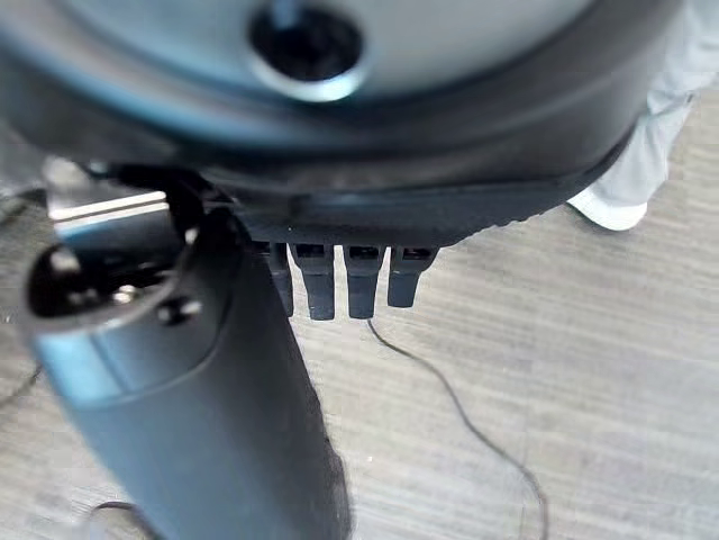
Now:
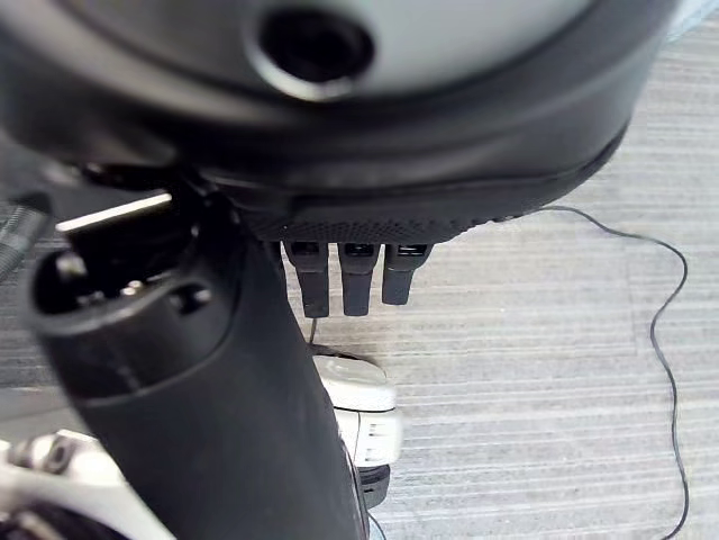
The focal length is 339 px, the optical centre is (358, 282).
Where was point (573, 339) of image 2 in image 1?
[447, 519]
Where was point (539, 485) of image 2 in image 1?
out of view
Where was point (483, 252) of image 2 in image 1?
[377, 381]
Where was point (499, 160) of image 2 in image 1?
on the gripper
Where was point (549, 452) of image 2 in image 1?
out of view
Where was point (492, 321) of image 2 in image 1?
[360, 463]
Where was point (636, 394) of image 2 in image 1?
out of view
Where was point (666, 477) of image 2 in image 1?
out of view
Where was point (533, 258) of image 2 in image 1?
[428, 405]
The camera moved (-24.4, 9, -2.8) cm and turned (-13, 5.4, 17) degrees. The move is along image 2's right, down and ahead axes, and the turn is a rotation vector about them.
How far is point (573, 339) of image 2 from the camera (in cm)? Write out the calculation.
Same point in image 1: (447, 519)
Lens distortion: small
With the camera's turn undone = (447, 519) rotated by (13, -5.4, -17) degrees = (452, 390)
Parallax in x = 452 - 573 = -121 px
Pixels from centre = 452 - 358 = 94 px
Depth = (focal length * move right - pixels from centre * move ahead) / parallax = (339 * (-24.4) - 94 * (-2.8)) / (-121) = (-8271.6 - (-263.2)) / (-121) = -8008.4 / (-121) = 66.2 cm
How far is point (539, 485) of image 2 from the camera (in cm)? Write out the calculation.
Same point in image 1: out of view, so can't triangulate
Estimated depth ≈ 63.4 cm
